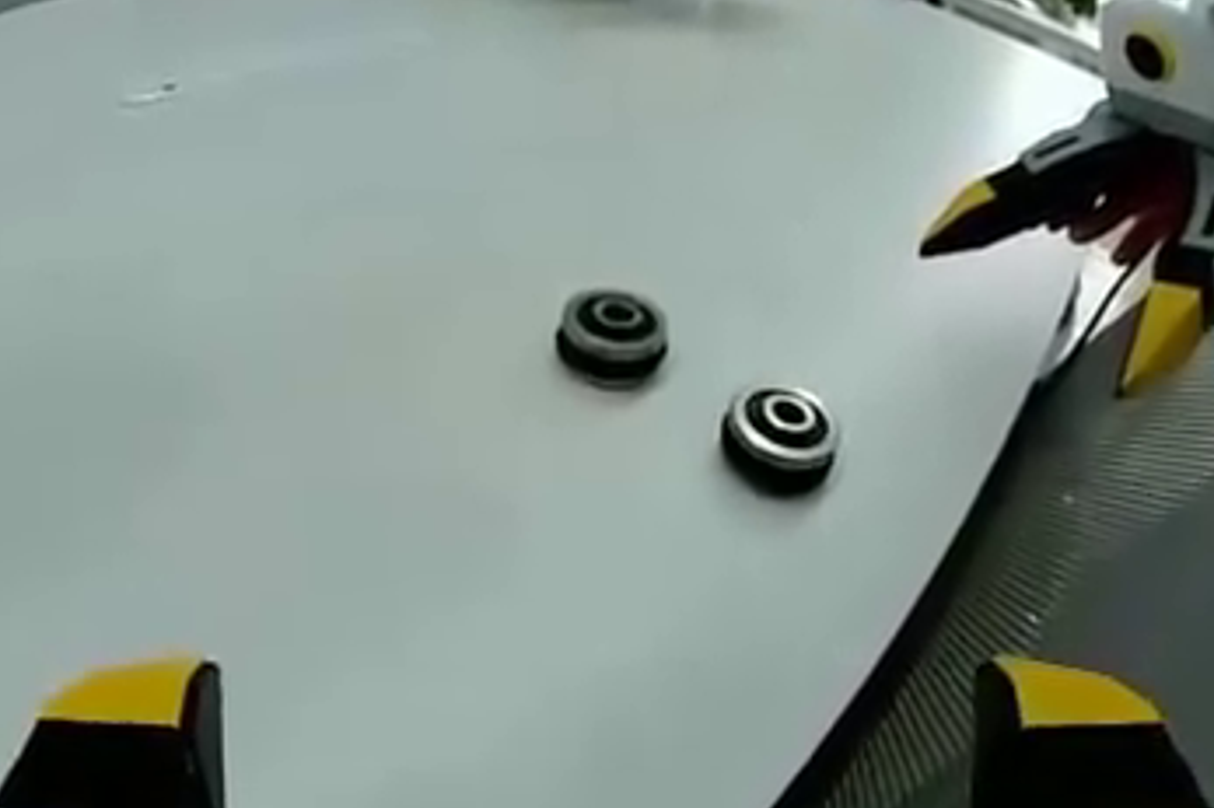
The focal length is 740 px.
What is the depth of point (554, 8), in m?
0.81
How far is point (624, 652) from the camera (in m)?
0.19
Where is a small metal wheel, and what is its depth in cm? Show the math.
Location: (778, 435)
Edges: (778, 386), (778, 491)
Size in pixels = 491 - 386 = 105 px
Physical size ~ 3.8 cm
Depth = focal length * physical size / size in pixels = 740 * 3.8 / 105 = 26.8 cm
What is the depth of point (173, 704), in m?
0.08
